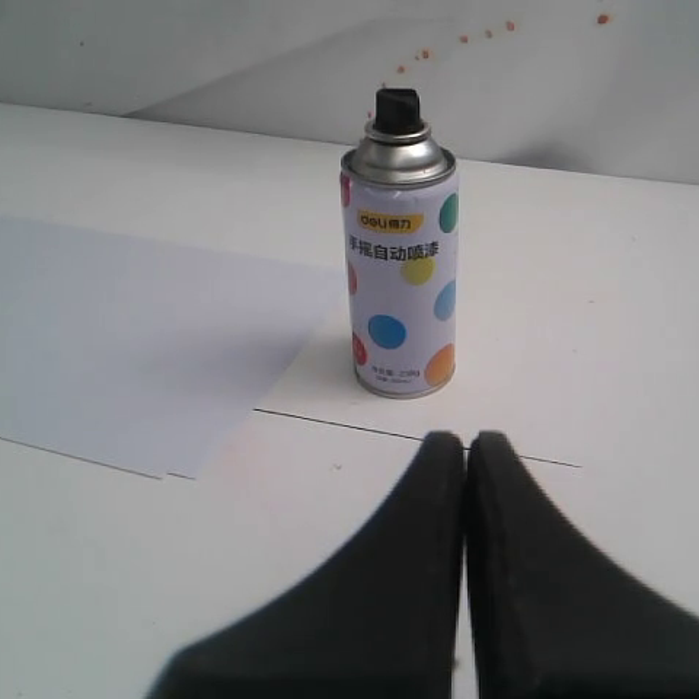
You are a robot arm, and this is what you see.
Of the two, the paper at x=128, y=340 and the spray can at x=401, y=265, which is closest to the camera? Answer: the spray can
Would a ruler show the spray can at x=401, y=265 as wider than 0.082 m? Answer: no
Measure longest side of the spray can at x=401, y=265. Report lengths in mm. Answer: 168 mm
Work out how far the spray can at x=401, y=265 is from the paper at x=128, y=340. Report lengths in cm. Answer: 20.0 cm
